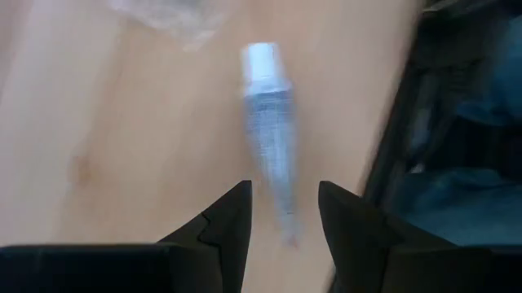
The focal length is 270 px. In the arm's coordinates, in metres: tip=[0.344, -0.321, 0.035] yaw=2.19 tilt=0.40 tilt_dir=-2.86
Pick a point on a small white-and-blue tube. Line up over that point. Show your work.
Small white-and-blue tube: at (269, 139)
Going straight down, the gripper lands at: (273, 185)
Gap right in the image: about -0.004 m
Gap up in the image: about 0.024 m
Image right, in the arm's axes = (cos(yaw), sin(yaw)) = (cos(2.19), sin(2.19)) = (-0.580, 0.814)
Image up, in the arm's axes = (-sin(yaw), cos(yaw)) = (-0.814, -0.580)
Move = gap right * image right + gap up * image up = -0.004 * (-0.580, 0.814) + 0.024 * (-0.814, -0.580) = (-0.017, -0.017) m
Goal = tip + move = (0.344, -0.321) + (-0.017, -0.017) = (0.327, -0.338) m
Distance to move = sqrt((-0.017)^2 + (-0.017)^2) = 0.024 m
Already lined up (within 0.02 m)? 0.024 >= 0.02, so no
